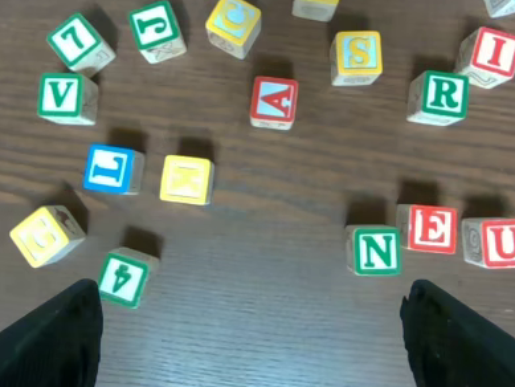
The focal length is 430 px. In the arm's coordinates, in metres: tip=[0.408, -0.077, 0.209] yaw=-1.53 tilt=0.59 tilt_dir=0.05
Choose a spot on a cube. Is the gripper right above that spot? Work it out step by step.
Cube: pixel (48, 233)
Where the gripper would land: (249, 240)
Error right in the picture ≈ -0.133 m
Error up in the picture ≈ 0.005 m
Picture right, in the arm's axes = (cos(yaw), sin(yaw)) = (cos(-1.53), sin(-1.53)) = (0.041, -0.999)
Picture up, in the arm's axes = (-sin(yaw), cos(yaw)) = (0.999, 0.041)
Move = error right * picture right + error up * picture up = -0.133 * (0.041, -0.999) + 0.005 * (0.999, 0.041) = (0.000, 0.133) m
Target = tip + move = (0.408, -0.077) + (0.000, 0.133) = (0.408, 0.056) m
Length of the move = sqrt(0.000^2 + 0.133^2) = 0.133 m
Lined up (within 0.02 m)? 0.133 >= 0.02, so no
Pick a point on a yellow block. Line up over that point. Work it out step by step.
Yellow block: pixel (186, 178)
Where the gripper would land: (249, 240)
Error right in the picture ≈ -0.041 m
Error up in the picture ≈ 0.043 m
Picture right, in the arm's axes = (cos(yaw), sin(yaw)) = (cos(-1.53), sin(-1.53)) = (0.041, -0.999)
Picture up, in the arm's axes = (-sin(yaw), cos(yaw)) = (0.999, 0.041)
Move = error right * picture right + error up * picture up = -0.041 * (0.041, -0.999) + 0.043 * (0.999, 0.041) = (0.041, 0.043) m
Target = tip + move = (0.408, -0.077) + (0.041, 0.043) = (0.449, -0.034) m
Length of the move = sqrt(0.041^2 + 0.043^2) = 0.059 m
Already lined up (within 0.02 m)? 0.059 >= 0.02, so no
